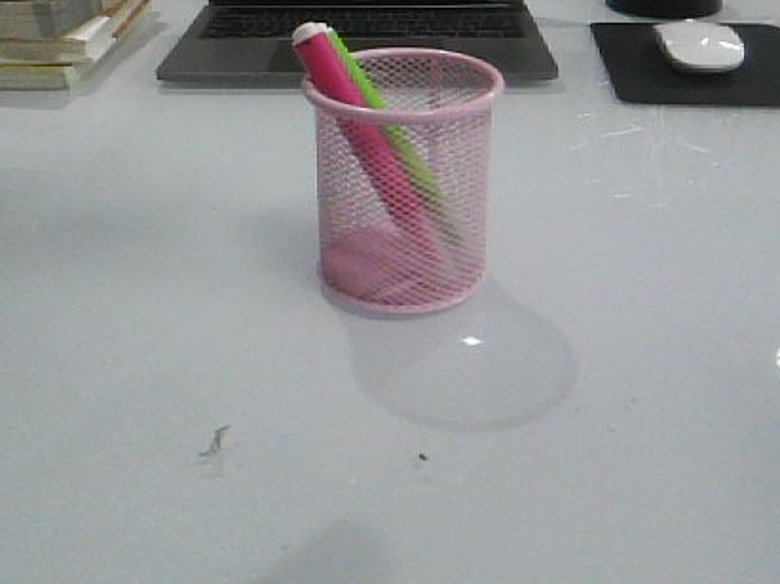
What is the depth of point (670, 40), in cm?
71.7
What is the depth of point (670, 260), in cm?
46.8
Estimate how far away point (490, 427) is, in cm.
35.6
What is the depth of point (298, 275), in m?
0.459
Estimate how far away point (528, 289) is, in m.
0.446
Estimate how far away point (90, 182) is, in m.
0.556
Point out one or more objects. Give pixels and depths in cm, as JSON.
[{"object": "white computer mouse", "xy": [699, 46], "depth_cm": 70.5}]
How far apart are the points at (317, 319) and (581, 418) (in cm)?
12.8
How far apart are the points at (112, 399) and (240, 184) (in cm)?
20.0
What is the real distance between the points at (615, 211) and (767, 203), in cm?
9.0
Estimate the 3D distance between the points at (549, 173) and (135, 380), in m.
0.283
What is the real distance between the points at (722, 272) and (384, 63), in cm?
19.5
